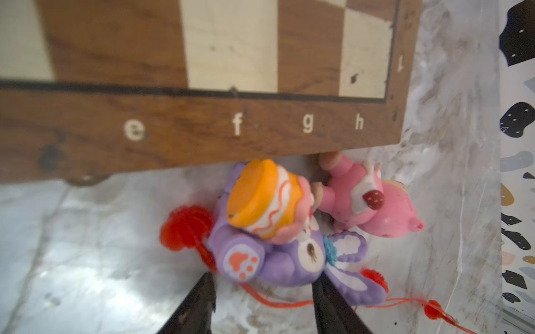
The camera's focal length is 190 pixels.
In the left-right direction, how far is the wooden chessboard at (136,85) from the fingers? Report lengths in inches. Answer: Left by 1.3 inches
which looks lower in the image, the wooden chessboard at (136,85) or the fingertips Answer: The fingertips
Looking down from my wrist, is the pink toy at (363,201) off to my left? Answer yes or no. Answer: No
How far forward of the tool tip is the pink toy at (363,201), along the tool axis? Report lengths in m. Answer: 0.011 metres
